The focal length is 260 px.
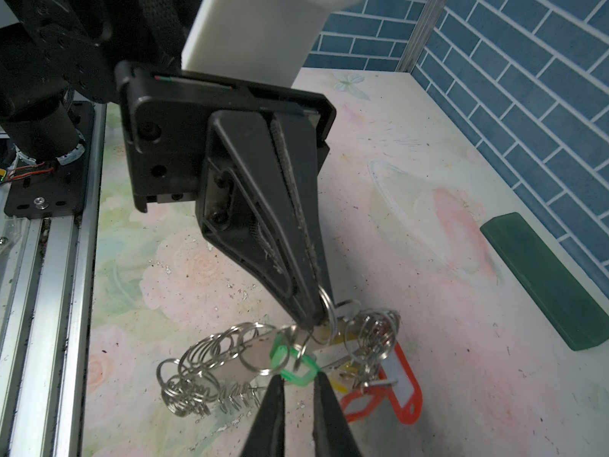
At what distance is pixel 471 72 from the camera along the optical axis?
62.0cm

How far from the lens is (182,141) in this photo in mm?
90

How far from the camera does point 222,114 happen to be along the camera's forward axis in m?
0.089

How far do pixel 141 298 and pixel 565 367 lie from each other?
0.528 m

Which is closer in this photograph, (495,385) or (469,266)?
(495,385)

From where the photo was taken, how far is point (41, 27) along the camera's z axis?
5.17 inches

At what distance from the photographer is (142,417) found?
212 mm

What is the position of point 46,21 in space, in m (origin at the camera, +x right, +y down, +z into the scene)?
(-0.132, -0.099, 0.131)

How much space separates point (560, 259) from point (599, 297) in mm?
73

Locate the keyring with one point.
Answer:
(208, 352)

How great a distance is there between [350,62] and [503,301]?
630 millimetres

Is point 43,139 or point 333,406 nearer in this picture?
point 333,406

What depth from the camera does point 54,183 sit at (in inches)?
11.80

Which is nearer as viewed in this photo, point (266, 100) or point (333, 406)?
point (333, 406)

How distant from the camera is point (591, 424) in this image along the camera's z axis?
30.5 centimetres

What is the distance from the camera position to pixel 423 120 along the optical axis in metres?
0.607

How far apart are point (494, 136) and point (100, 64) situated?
2.307 feet

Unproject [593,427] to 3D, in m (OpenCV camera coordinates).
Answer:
(0.341, 0.219, 0.304)
